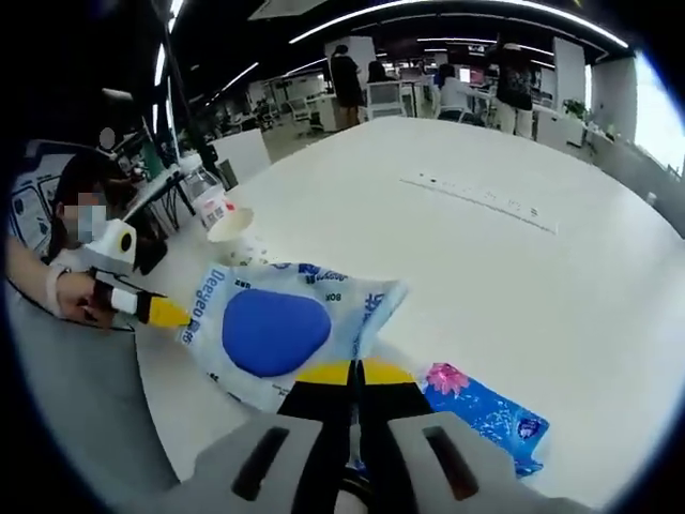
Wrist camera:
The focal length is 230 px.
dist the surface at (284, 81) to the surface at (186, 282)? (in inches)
226 inches.
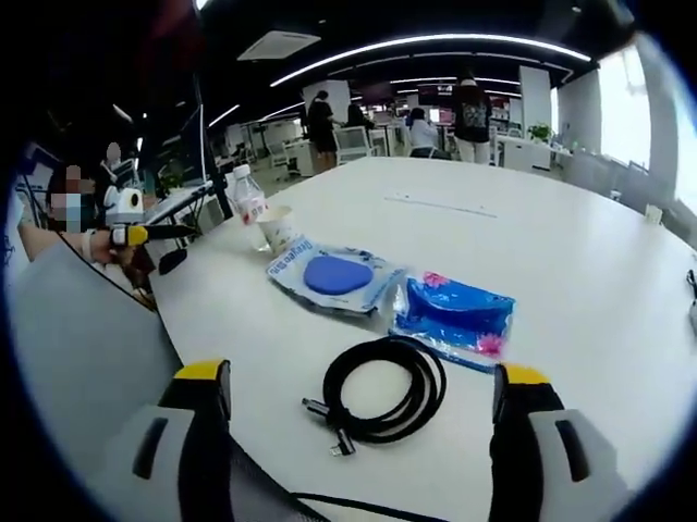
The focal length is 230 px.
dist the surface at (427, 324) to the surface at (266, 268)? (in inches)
12 inches.
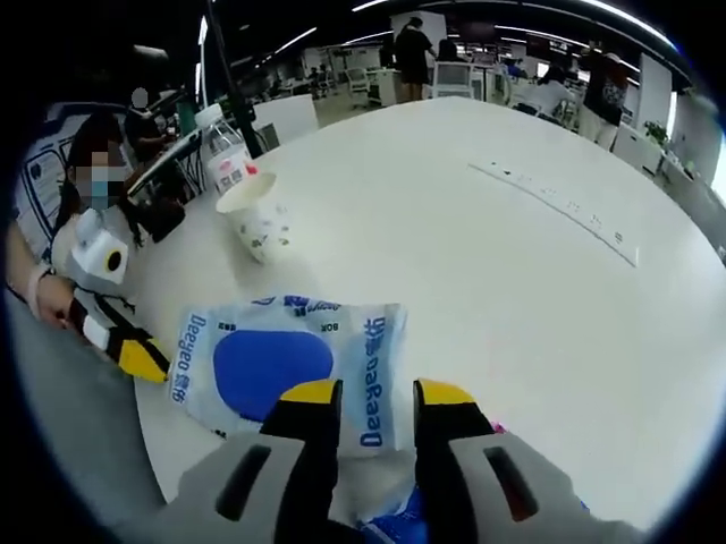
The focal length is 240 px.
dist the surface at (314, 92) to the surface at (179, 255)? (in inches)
213 inches.
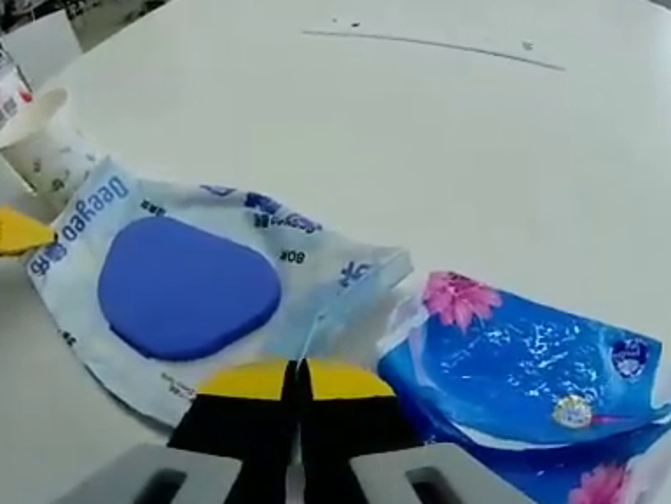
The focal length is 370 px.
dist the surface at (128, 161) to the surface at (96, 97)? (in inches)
8 inches.
